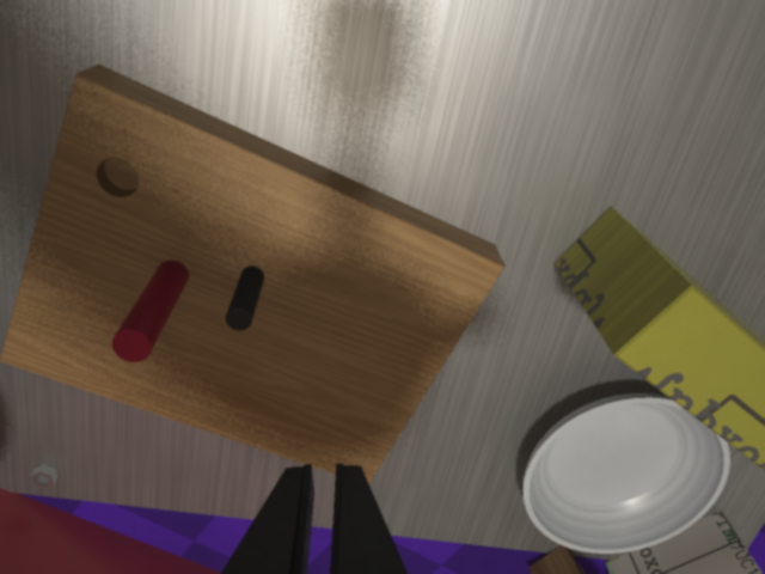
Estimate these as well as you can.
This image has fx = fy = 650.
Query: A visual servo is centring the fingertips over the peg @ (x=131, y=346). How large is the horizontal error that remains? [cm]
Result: 6.4
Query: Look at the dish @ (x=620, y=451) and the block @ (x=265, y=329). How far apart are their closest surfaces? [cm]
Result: 6.0
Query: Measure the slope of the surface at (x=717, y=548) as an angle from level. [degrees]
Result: 90
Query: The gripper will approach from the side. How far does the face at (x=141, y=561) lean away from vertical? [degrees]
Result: 0
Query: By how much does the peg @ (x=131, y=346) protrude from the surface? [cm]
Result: 4.9
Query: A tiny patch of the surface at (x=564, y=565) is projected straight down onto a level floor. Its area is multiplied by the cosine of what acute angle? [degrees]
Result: 90
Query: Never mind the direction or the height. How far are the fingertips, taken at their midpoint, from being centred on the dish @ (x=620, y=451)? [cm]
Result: 17.8
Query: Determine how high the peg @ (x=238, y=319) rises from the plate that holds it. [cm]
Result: 3.2
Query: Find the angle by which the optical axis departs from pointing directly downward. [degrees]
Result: 27
